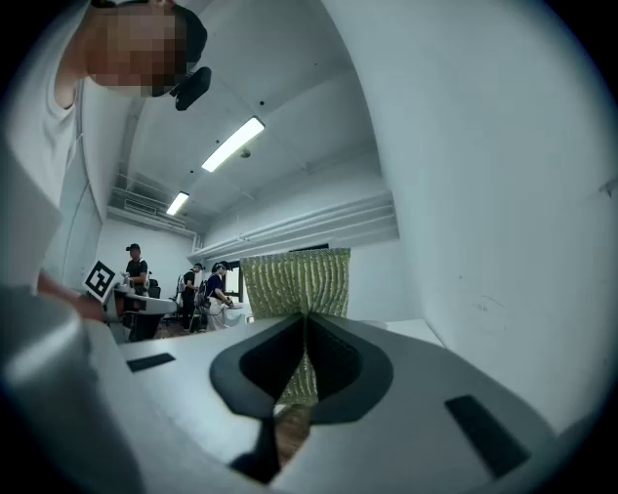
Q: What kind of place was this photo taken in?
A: A white-walled indoor workroom
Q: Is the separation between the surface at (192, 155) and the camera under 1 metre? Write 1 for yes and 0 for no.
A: 0
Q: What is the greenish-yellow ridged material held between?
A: The gripper's dark jaws
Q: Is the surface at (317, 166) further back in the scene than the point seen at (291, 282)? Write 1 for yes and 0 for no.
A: 1
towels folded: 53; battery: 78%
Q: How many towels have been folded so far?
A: 53 towels have been folded.
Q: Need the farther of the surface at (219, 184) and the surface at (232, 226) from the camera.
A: the surface at (232, 226)
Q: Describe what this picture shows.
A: A wide-angle view from a gripper holding up a ridged, greenish-yellow piece of material over a white surface, with a person close by on the left and other people working in the background of a white room.
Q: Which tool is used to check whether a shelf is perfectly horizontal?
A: A spirit level
